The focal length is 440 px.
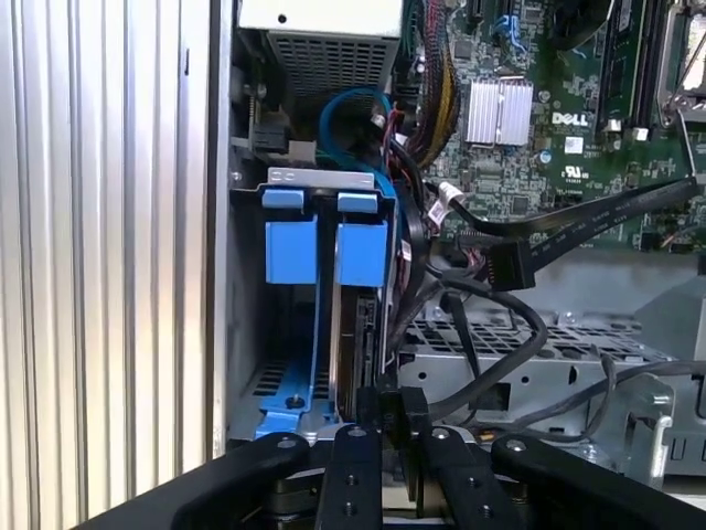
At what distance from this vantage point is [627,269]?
1.112 ft

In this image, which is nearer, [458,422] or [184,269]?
[458,422]

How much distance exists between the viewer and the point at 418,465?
11.1cm

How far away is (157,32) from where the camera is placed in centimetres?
31.9

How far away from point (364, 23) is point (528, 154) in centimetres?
19.4

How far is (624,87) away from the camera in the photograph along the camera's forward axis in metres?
0.287

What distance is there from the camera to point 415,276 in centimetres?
22.4

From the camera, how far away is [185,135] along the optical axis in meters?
0.328

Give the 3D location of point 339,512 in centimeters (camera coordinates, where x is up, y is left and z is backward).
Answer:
(-4.3, 0.3, -7.7)

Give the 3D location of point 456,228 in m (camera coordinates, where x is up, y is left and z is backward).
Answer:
(0.031, -0.075, -0.319)

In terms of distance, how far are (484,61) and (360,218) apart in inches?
7.61

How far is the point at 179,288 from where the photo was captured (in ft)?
1.116

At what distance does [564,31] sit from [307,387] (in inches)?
10.41

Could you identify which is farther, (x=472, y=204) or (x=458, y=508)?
(x=472, y=204)

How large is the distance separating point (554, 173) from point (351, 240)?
207mm

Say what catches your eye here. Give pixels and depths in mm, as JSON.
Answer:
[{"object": "disk", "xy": [359, 332], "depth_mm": 194}]

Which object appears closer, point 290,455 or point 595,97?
point 290,455

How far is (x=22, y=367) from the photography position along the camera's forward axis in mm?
341
